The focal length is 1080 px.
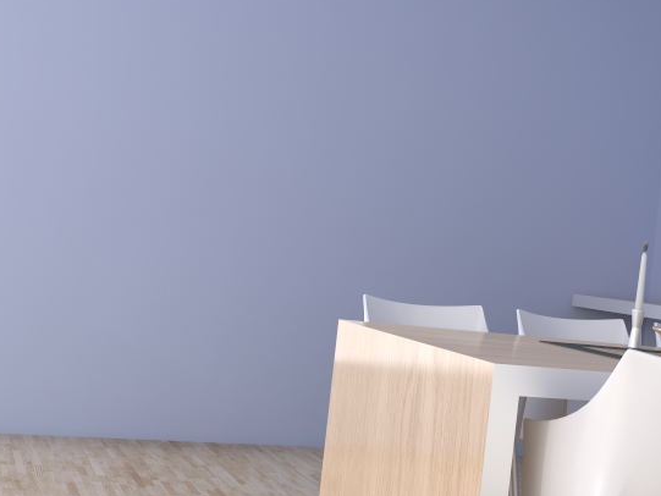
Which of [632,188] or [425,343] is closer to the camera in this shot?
[425,343]

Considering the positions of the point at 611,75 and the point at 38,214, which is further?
the point at 611,75

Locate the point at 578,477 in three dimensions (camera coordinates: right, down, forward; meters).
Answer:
(0.52, 0.48, 2.26)

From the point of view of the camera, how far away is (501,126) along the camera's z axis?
5.34m

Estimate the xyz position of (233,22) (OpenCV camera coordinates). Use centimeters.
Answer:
(-43, -101, 489)

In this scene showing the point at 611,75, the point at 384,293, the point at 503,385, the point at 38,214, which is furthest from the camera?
the point at 611,75

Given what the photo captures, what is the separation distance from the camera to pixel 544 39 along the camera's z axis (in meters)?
5.41

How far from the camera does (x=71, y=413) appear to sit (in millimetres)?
4711

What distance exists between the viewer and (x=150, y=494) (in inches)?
151

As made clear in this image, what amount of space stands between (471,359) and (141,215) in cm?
263

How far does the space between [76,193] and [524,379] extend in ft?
9.26

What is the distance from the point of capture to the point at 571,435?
7.58 feet

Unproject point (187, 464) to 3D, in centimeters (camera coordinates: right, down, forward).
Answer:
(-58, 87, 438)

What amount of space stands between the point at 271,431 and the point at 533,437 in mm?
2690

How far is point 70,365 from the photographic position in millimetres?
4700

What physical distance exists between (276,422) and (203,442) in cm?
35

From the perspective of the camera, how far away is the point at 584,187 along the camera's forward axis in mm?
5516

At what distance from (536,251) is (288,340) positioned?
53.7 inches

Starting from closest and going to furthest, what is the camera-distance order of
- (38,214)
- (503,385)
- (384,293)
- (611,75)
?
1. (503,385)
2. (38,214)
3. (384,293)
4. (611,75)

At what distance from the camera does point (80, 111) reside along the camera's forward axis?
4679 millimetres

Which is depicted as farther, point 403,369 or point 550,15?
point 550,15

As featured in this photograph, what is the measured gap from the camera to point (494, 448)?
234 cm

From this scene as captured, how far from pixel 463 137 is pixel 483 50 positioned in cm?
44
